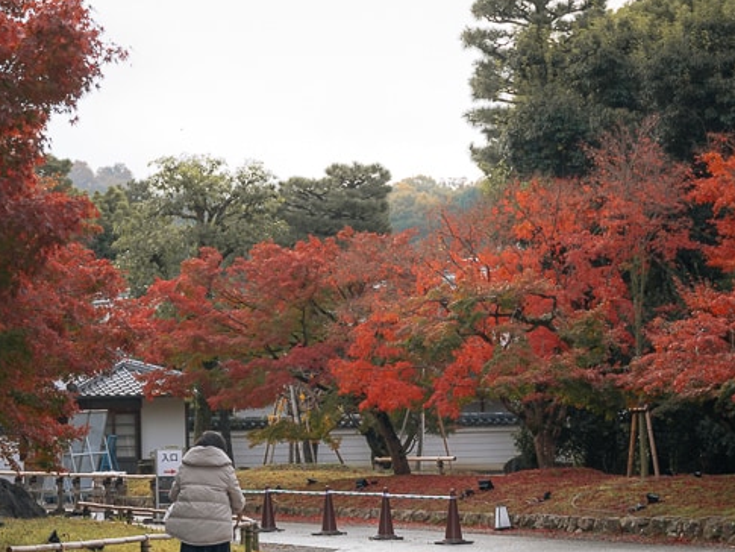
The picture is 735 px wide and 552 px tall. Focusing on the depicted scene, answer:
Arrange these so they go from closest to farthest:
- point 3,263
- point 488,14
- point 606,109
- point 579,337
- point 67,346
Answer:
1. point 3,263
2. point 67,346
3. point 579,337
4. point 606,109
5. point 488,14

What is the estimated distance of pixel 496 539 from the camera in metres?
25.8

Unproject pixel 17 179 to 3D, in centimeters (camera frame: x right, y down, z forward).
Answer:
(-231, -64, 977)

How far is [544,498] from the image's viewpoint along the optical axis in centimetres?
2902

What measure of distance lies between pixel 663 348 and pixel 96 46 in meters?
15.3

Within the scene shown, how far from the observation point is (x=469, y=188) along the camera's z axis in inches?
3034

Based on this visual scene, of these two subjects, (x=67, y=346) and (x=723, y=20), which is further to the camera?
(x=723, y=20)

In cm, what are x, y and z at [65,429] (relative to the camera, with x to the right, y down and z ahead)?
(-387, 198, 1901)

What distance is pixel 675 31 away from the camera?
31198 millimetres

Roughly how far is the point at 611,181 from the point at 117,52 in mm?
18773

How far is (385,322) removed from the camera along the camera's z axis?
30.2 meters

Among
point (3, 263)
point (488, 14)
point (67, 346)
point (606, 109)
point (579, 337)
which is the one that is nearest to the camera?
point (3, 263)

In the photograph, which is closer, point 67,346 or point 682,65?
point 67,346

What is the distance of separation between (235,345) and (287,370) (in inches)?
50.6

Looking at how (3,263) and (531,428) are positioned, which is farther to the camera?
(531,428)

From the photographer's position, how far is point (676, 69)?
3050 cm

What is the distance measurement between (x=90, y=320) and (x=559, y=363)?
1097cm

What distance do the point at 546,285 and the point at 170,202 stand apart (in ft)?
70.8

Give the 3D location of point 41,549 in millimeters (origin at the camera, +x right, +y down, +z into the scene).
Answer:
(-3537, 2970, 16058)

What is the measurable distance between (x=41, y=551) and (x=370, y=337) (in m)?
14.0

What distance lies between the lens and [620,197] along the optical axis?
1083 inches

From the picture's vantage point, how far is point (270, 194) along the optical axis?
47.5 metres

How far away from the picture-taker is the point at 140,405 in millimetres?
42905
